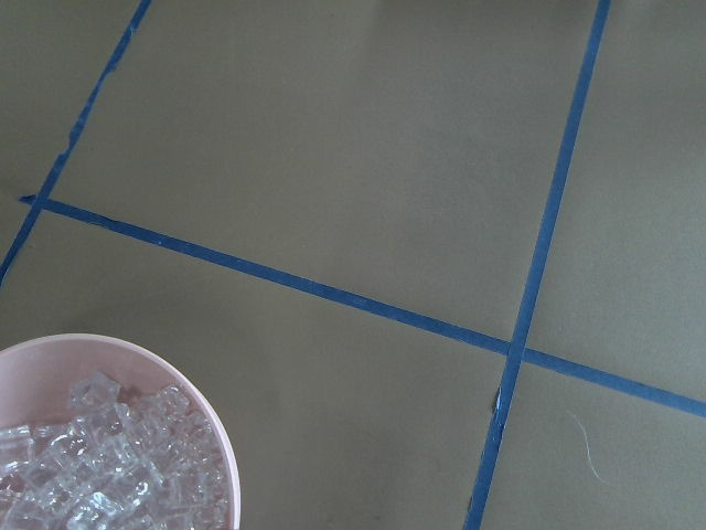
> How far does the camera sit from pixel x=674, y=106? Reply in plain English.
The depth of pixel x=674, y=106 is 16.5in.
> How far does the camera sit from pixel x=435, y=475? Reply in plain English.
The depth of pixel x=435, y=475 is 13.9in.
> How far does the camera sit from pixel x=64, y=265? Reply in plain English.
The depth of pixel x=64, y=265 is 16.1in.
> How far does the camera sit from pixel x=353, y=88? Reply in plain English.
The depth of pixel x=353, y=88 is 17.3in.
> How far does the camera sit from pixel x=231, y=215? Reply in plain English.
The depth of pixel x=231, y=215 is 16.3in.
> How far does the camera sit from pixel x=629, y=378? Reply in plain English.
The depth of pixel x=629, y=378 is 14.4in.
